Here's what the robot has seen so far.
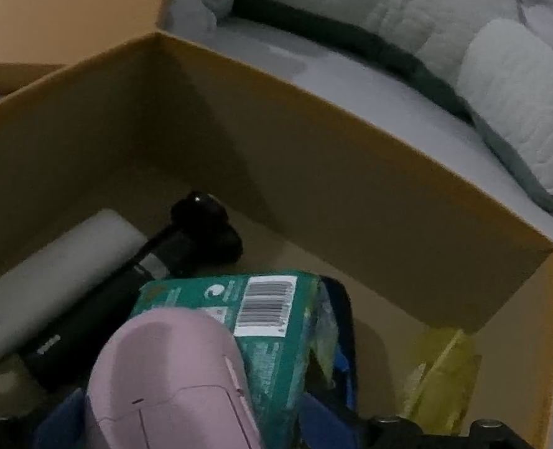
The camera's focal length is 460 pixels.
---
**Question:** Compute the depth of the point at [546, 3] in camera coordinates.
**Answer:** roughly 80.8 centimetres

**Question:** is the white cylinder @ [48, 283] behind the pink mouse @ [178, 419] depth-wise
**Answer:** yes

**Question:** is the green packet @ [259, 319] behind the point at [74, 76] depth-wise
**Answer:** no

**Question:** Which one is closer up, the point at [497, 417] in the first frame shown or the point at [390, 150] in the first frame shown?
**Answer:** the point at [497, 417] in the first frame shown

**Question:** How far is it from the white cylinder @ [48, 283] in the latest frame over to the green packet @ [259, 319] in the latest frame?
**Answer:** roughly 13.7 centimetres

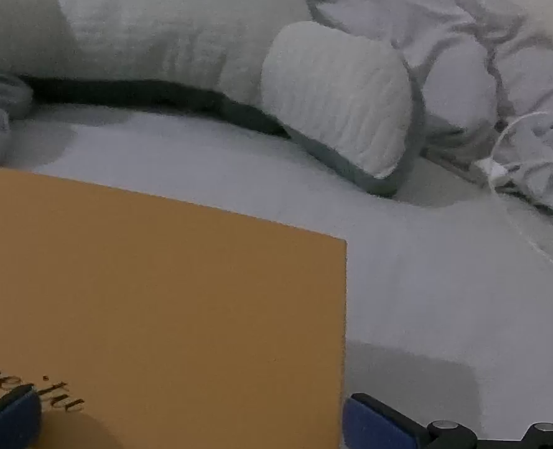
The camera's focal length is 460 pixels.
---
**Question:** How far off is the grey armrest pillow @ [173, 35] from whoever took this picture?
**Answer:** roughly 62.8 centimetres

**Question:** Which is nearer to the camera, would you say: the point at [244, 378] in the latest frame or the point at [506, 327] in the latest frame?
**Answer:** the point at [244, 378] in the latest frame

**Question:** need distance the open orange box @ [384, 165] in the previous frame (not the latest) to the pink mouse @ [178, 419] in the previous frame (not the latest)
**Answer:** roughly 20.6 centimetres

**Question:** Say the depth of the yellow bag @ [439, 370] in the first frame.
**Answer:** roughly 25.9 centimetres

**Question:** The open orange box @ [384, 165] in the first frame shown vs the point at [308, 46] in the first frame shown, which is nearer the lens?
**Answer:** the open orange box @ [384, 165] in the first frame shown

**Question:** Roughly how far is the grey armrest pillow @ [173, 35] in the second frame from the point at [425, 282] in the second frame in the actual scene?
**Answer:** roughly 47.3 centimetres

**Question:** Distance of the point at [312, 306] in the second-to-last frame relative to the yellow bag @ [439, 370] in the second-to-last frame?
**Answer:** roughly 11.5 centimetres

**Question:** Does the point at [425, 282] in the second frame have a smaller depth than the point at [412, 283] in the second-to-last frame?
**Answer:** no

